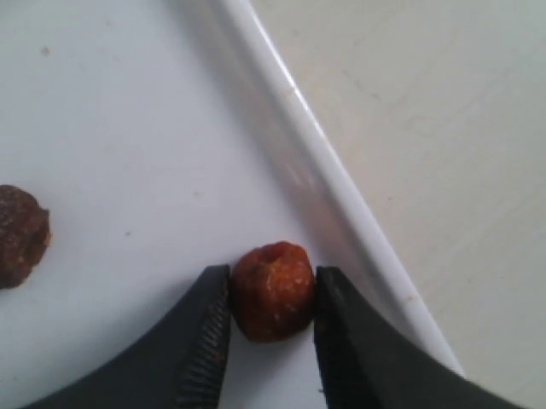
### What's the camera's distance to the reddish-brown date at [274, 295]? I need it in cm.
10.2 cm

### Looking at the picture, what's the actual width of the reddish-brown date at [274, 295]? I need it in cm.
2.2 cm

